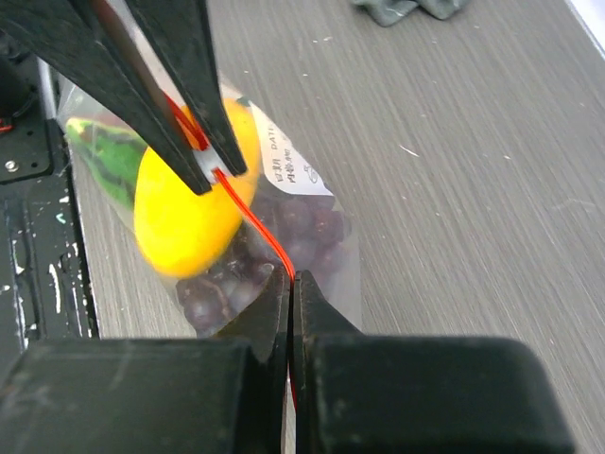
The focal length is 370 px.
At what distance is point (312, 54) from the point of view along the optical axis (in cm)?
47.3

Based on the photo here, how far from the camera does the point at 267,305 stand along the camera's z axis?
0.102 metres

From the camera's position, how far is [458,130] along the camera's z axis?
0.455 metres

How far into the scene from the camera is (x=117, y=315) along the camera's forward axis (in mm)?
361

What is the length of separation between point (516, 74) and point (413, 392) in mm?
582

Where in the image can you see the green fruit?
(106, 156)

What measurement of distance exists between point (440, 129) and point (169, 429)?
48.4cm

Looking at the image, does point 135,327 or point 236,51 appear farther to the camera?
point 236,51

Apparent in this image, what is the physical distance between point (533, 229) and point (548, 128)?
14.5 centimetres

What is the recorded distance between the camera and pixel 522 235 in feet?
1.376

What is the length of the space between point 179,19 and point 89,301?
342 millimetres

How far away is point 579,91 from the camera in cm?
48.9

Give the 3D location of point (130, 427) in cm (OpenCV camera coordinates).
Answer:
(-1.3, 1.6, 3.0)

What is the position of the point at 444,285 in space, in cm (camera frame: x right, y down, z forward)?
(15.7, 5.7, 39.5)

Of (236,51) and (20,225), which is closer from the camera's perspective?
(20,225)

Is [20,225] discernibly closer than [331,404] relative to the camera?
No

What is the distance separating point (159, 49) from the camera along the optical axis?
9.9cm

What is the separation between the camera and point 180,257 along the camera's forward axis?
0.196m
